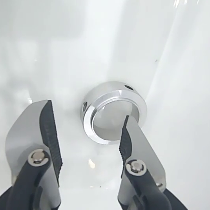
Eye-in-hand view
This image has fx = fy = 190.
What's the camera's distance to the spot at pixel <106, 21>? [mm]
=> 118 millimeters
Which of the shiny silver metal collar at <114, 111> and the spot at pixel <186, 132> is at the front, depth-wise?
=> The shiny silver metal collar at <114, 111>
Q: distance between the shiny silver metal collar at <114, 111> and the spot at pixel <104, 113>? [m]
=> 0.008 meters
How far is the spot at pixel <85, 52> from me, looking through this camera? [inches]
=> 4.9 inches
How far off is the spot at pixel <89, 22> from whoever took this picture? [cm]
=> 11.6 centimeters
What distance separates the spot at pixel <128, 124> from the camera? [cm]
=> 12.6 centimeters
